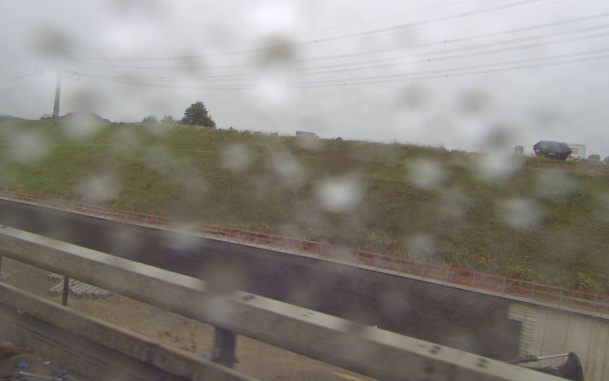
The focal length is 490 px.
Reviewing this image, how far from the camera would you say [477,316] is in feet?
117

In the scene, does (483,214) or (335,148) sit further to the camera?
(335,148)

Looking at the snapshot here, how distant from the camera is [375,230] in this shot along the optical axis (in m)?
46.4

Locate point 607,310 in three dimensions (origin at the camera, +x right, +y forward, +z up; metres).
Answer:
(19.12, 31.68, -7.30)

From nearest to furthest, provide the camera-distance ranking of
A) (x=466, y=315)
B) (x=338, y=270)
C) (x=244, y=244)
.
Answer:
1. (x=466, y=315)
2. (x=338, y=270)
3. (x=244, y=244)

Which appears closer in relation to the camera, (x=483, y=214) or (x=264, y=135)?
(x=483, y=214)

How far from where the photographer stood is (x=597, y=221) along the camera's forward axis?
40.9 meters

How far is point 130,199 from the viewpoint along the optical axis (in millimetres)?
66063

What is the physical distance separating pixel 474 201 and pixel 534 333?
49.9 ft

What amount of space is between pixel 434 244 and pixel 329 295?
9.90 m

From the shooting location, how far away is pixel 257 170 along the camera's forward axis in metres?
63.6

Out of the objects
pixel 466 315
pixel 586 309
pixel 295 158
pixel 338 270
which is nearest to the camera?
pixel 586 309

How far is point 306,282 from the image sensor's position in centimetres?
4332

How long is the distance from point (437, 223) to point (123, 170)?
5170 cm

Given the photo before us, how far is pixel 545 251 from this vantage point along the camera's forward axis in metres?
39.2

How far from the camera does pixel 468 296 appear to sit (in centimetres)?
3615

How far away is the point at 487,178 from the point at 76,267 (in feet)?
146

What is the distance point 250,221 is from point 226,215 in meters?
3.94

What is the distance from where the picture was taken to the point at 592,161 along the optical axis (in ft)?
171

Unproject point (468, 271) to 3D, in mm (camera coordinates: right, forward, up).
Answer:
(11939, 36232, -5675)

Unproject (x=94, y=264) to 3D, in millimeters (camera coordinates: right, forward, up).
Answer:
(-25917, 59811, -8749)

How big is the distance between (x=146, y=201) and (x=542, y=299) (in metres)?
48.4

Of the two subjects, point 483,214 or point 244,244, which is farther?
point 244,244
